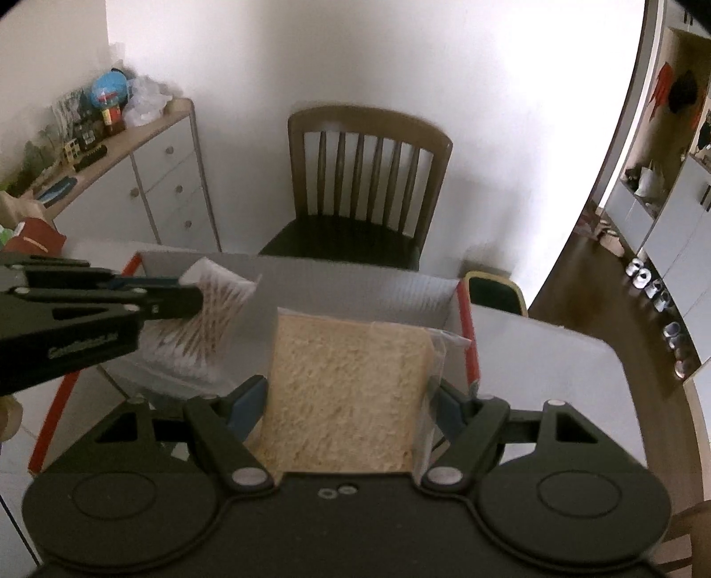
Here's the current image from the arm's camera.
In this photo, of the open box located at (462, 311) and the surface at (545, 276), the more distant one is the surface at (545, 276).
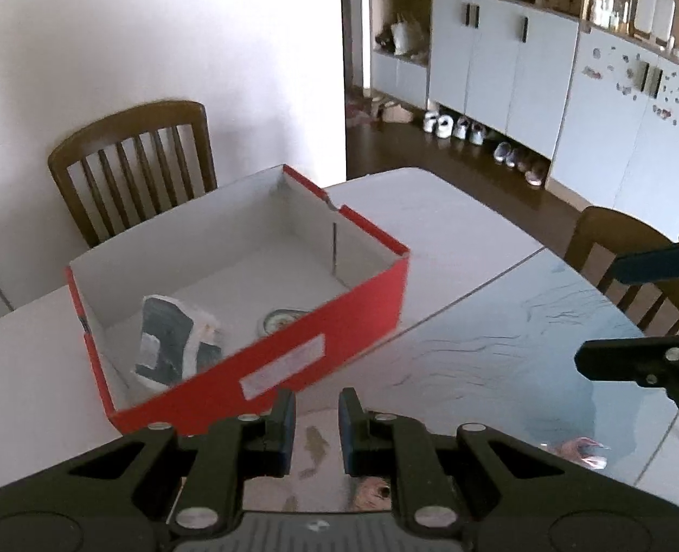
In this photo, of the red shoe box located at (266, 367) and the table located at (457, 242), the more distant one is the table.
